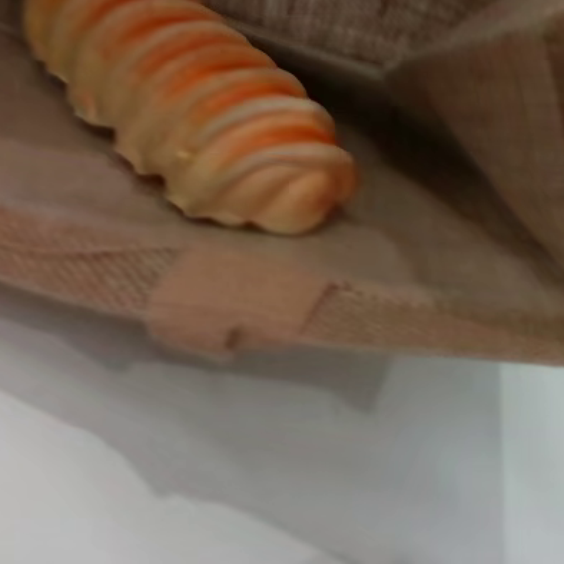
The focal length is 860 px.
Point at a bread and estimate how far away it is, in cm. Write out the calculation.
Pixel: (195, 92)
Endpoints: (124, 159), (238, 32)
Apparent span = sqrt((238 - 124)^2 + (159 - 32)^2) = 171 px
Physical span ≈ 5.2 cm
Distance from the camera = focal length * physical span / apparent span = 860 * 5.2 / 171 = 26.2 cm
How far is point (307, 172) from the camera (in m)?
0.238
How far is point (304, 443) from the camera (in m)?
0.230
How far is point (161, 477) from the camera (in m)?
0.205
